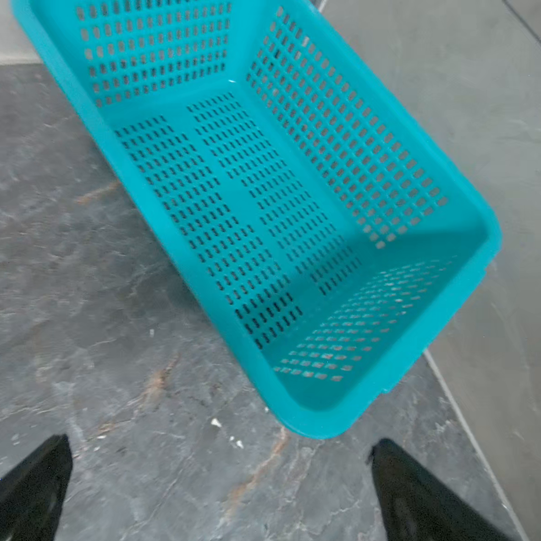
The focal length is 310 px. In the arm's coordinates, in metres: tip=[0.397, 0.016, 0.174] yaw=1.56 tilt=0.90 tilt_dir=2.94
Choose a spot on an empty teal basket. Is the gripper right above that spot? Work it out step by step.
Empty teal basket: at (320, 427)
Spot straight below the gripper: (174, 432)
Error right in the image ≈ 0.066 m
Error up in the image ≈ 0.005 m
Image right, in the arm's axes = (cos(yaw), sin(yaw)) = (cos(1.56), sin(1.56)) = (0.011, 1.000)
Image up, in the arm's axes = (-sin(yaw), cos(yaw)) = (-1.000, 0.011)
Move = error right * image right + error up * image up = 0.066 * (0.011, 1.000) + 0.005 * (-1.000, 0.011) = (-0.004, 0.066) m
Target = tip + move = (0.397, 0.016) + (-0.004, 0.066) = (0.393, 0.082) m
Length of the move = sqrt((-0.004)^2 + 0.066^2) = 0.066 m
Lined up (within 0.02 m)? 0.066 >= 0.02, so no
